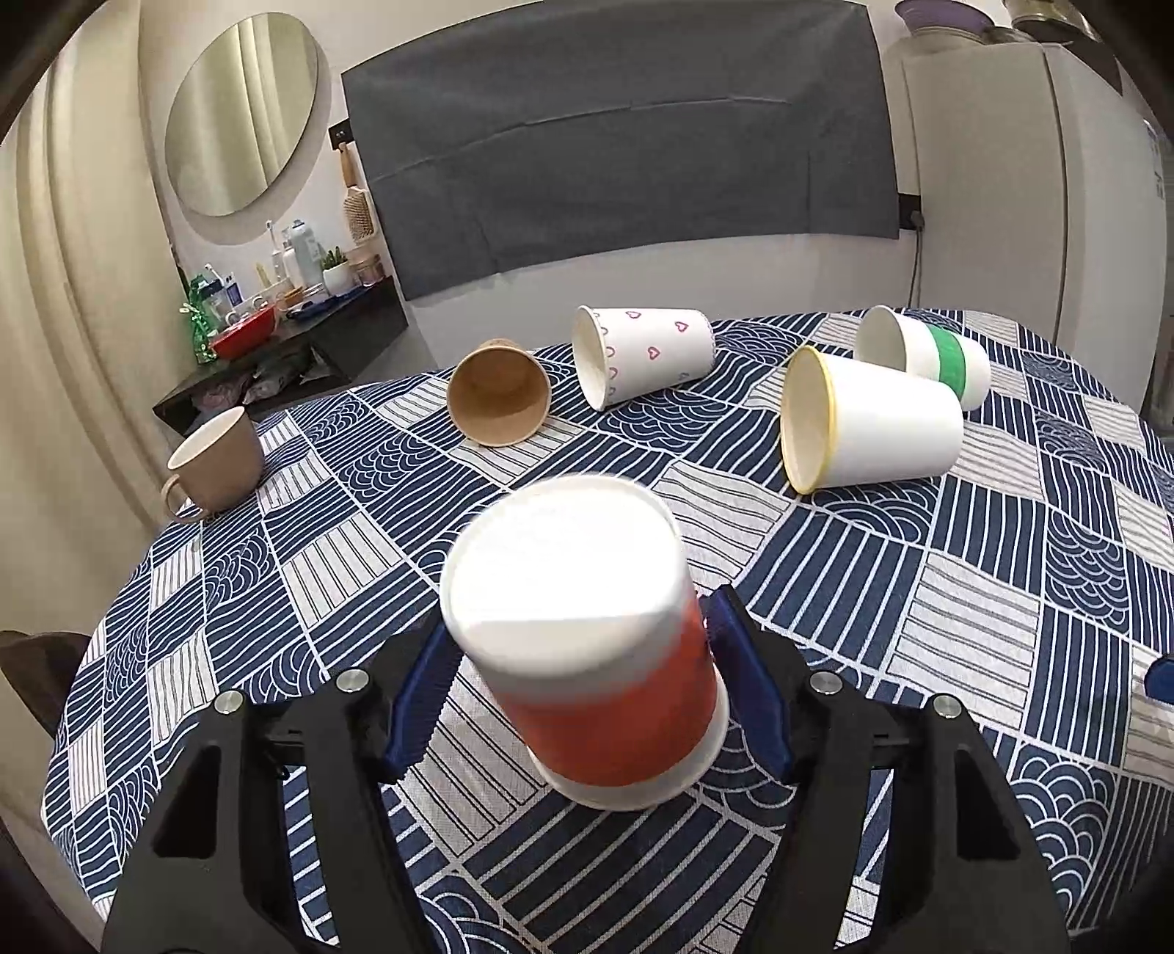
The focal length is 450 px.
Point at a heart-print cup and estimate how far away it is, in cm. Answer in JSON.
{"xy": [639, 352], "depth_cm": 28.8}
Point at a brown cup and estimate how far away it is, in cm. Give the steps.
Location: (499, 396)
Opposite edges: (462, 359), (535, 432)
Size in pixels = √((535 − 462)² + (432 − 359)²) = 103 px
Real size ≈ 7.1 cm
Distance from the camera = focal length × real size / size in pixels = 450 × 7.1 / 103 = 31.0 cm
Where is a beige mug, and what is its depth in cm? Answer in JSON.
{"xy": [212, 459], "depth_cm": 29.4}
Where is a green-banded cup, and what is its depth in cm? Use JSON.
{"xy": [924, 352], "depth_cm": 20.9}
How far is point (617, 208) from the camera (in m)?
0.792
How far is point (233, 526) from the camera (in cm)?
29.8
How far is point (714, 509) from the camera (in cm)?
22.6
